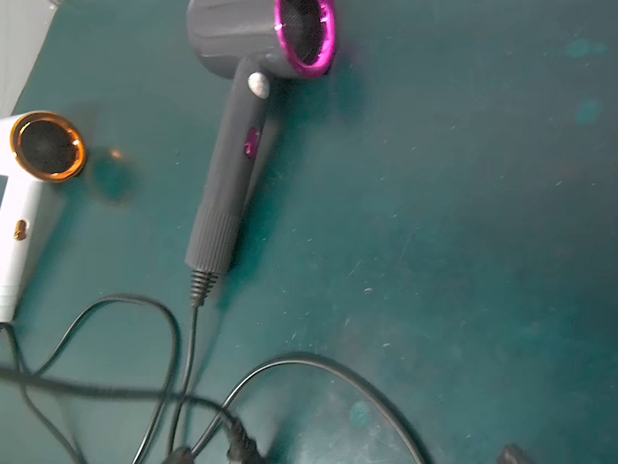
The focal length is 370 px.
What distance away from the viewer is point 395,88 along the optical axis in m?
0.299

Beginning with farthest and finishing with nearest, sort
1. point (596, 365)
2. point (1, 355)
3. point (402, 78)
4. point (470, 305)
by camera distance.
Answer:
point (1, 355), point (402, 78), point (470, 305), point (596, 365)

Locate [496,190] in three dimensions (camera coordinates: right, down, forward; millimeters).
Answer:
(121, -24, 231)

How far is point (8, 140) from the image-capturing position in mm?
466

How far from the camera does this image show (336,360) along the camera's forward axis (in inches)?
9.81

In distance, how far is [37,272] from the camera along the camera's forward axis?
0.493m

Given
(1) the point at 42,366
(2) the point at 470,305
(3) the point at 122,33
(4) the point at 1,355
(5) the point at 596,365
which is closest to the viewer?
(5) the point at 596,365

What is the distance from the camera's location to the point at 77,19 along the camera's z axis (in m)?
0.701

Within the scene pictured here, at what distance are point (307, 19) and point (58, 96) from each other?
0.494 metres

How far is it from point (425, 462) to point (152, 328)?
10.31 inches

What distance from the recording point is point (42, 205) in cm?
54.2

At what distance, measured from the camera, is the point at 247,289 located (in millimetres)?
310

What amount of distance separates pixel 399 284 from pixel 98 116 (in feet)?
1.601

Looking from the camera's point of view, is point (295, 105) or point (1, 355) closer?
point (295, 105)

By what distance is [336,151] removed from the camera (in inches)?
12.16

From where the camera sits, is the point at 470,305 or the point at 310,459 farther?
the point at 310,459

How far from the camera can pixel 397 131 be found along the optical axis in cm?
28.5

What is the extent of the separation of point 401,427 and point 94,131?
1.715ft

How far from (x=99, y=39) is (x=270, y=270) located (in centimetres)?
52.8

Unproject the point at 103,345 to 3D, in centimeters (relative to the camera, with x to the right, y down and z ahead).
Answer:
(-20.0, 10.5, 38.2)

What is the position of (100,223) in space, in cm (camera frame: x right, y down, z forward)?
(-23.7, -0.7, 45.5)

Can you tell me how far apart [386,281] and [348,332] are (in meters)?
0.042

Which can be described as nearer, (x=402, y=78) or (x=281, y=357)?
(x=281, y=357)
